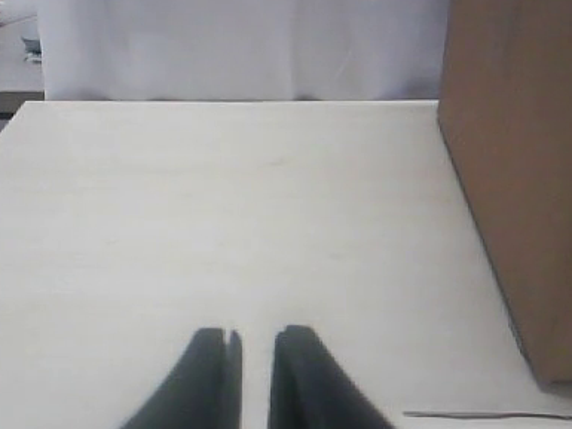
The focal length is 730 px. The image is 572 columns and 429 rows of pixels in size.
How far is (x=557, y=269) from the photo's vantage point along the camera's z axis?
333 millimetres

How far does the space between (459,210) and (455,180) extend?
42 millimetres

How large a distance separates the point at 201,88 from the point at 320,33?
0.409 ft

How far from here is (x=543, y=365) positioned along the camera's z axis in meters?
0.36

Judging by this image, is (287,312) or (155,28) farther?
(155,28)

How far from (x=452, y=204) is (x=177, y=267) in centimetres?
19.4

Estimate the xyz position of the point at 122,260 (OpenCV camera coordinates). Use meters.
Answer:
(-0.107, 0.030, 0.474)

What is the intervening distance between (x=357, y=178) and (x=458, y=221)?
92 millimetres

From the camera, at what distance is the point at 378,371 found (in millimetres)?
376

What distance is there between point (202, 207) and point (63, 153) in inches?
6.22

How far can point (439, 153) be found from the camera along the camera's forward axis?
576 mm

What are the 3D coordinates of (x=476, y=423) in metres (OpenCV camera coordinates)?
(0.089, 0.098, 0.346)

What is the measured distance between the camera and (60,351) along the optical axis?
0.41 m

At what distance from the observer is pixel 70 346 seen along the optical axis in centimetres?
40.6

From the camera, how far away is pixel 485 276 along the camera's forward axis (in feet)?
1.44

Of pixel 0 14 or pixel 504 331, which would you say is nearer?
pixel 504 331

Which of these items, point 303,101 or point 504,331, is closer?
point 504,331

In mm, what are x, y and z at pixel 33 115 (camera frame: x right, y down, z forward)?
(-236, -93, 677)

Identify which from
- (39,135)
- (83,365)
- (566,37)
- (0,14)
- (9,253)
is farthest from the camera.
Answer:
(0,14)

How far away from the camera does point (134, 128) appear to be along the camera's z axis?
648 mm

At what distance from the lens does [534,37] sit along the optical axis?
357mm

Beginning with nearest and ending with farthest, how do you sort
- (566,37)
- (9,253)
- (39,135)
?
(566,37) → (9,253) → (39,135)

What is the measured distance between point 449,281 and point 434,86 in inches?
11.56
